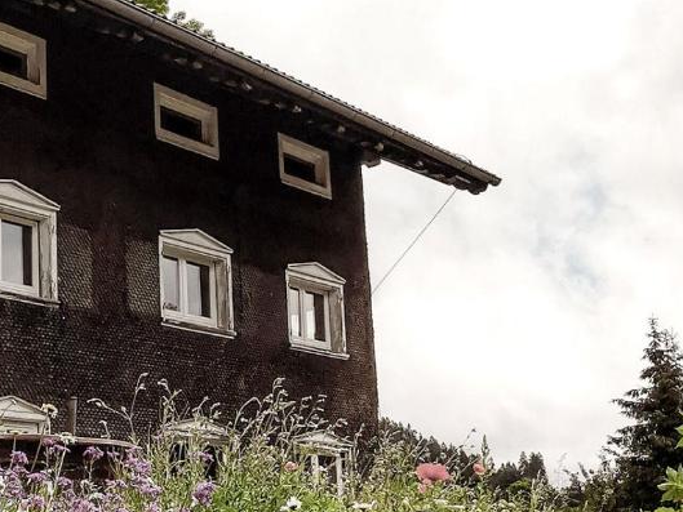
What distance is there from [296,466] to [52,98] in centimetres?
708

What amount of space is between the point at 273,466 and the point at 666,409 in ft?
51.9

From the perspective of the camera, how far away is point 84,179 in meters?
13.8

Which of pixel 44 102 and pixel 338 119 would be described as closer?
pixel 44 102

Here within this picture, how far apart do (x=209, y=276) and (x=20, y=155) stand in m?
3.25

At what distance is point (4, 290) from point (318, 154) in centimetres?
648

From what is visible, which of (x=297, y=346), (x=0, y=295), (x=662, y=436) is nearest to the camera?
(x=0, y=295)

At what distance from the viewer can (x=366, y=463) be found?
16581 mm

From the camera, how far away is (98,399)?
13.1m

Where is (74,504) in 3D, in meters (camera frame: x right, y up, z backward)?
(-1.26, -1.17, -5.64)

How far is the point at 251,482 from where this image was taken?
25.0 ft

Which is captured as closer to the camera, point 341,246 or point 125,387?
point 125,387

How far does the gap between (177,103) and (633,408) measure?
38.4 ft

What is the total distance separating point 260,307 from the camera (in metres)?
15.8

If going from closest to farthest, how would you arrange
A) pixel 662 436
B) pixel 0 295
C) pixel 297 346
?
pixel 0 295 → pixel 297 346 → pixel 662 436

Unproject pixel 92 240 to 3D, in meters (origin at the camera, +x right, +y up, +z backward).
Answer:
(-2.85, 0.18, -13.71)

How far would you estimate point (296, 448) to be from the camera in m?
11.9

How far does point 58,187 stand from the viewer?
13503 millimetres

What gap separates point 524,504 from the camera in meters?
11.3

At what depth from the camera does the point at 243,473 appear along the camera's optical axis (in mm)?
7866

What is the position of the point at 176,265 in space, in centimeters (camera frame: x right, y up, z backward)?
(-207, -11, -1501)

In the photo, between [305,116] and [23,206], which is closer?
[23,206]

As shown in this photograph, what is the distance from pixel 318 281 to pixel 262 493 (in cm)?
968
